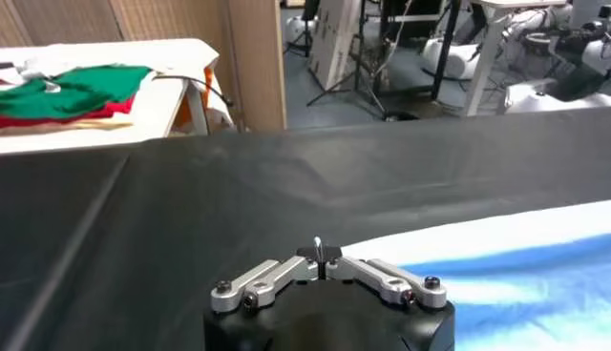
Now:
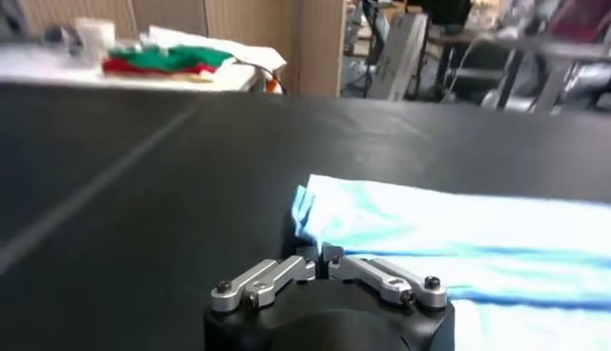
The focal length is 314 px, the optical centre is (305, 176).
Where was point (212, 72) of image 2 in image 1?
[127, 110]
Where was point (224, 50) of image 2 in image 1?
[139, 63]
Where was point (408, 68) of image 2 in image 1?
[349, 26]
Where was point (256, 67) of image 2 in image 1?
[183, 79]
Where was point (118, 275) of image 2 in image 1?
out of view
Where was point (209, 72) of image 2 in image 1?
[124, 113]
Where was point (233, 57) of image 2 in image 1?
[152, 71]
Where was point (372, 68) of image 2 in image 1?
[311, 24]
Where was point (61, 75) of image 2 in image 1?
out of view
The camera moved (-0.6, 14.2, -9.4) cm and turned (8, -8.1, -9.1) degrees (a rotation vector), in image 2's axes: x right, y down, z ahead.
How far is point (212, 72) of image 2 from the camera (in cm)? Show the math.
Same point in image 1: (127, 110)
Lens distortion: small
With the camera's turn undone = (127, 110) rotated by (-8, 8.1, 9.1) degrees = (193, 136)
Parallax in y = 136 - 72 = 64 px
Pixels from centre = 136 - 176 = -40 px
Depth = (focal length * move down - pixels from centre * move ahead) / parallax = (314 * 14.2 - (-40) * (-9.4)) / 64 = (4458.8 - 376) / 64 = 4082.8 / 64 = 63.8 cm
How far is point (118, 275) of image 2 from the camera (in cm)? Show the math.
Same point in image 1: out of view, so can't triangulate
Estimated depth ≈ 20.9 cm
